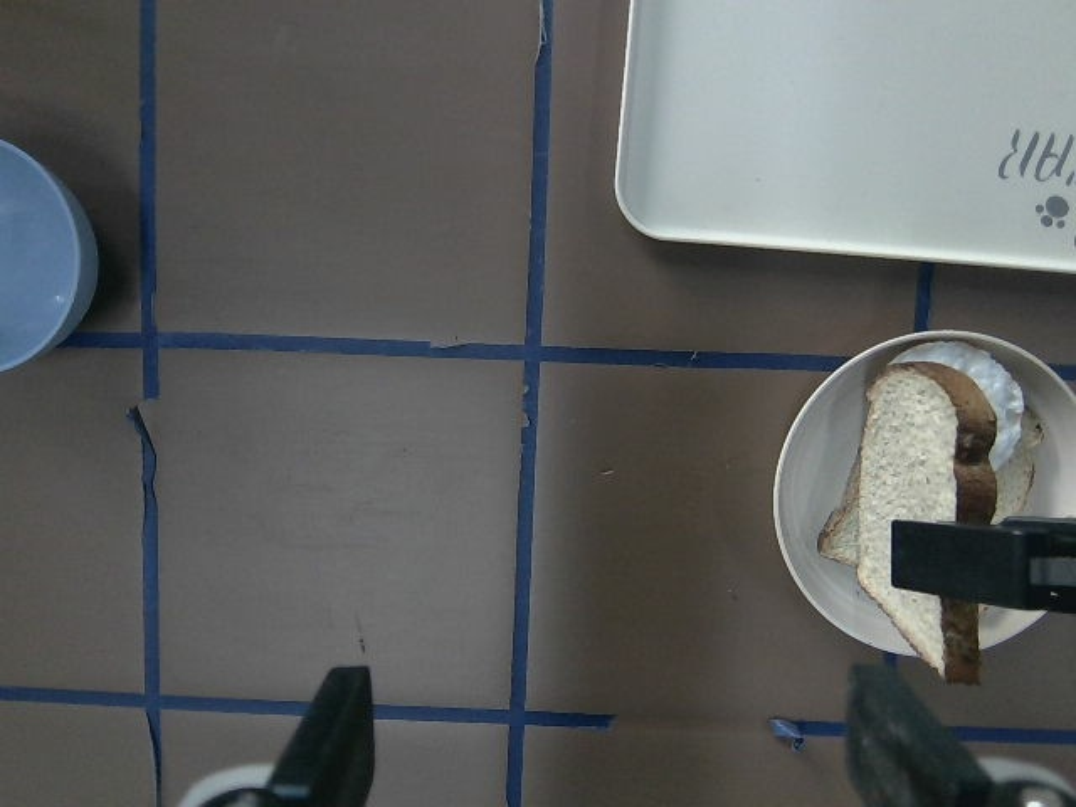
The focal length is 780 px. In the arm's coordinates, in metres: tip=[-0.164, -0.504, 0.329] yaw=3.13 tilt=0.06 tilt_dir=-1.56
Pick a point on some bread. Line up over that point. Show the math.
Bread: pixel (928, 432)
Spot straight below the gripper: (567, 469)
Error right in the picture: about 0.200 m
Error up in the picture: about 0.023 m
Picture right, in the arm's axes = (cos(yaw), sin(yaw)) = (cos(3.13), sin(3.13)) = (-1.000, 0.012)
Picture up, in the arm's axes = (-sin(yaw), cos(yaw)) = (-0.012, -1.000)
Move = error right * picture right + error up * picture up = 0.200 * (-1.000, 0.012) + 0.023 * (-0.012, -1.000) = (-0.200, -0.021) m
New position = tip + move = (-0.164, -0.504) + (-0.200, -0.021) = (-0.364, -0.525) m
Distance to move = sqrt((-0.200)^2 + (-0.021)^2) = 0.201 m
Lined up already (within 0.02 m)? 0.201 >= 0.02, so no
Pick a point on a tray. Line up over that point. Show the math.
Tray: pixel (891, 130)
Spot straight below the gripper: (567, 469)
Error right in the picture: about 0.201 m
Error up in the picture: about 0.203 m
Picture right, in the arm's axes = (cos(yaw), sin(yaw)) = (cos(3.13), sin(3.13)) = (-1.000, 0.012)
Picture up, in the arm's axes = (-sin(yaw), cos(yaw)) = (-0.012, -1.000)
Move = error right * picture right + error up * picture up = 0.201 * (-1.000, 0.012) + 0.203 * (-0.012, -1.000) = (-0.203, -0.201) m
New position = tip + move = (-0.164, -0.504) + (-0.203, -0.201) = (-0.367, -0.705) m
Distance to move = sqrt((-0.203)^2 + (-0.201)^2) = 0.286 m
Lined up already (within 0.02 m)? 0.286 >= 0.02, so no
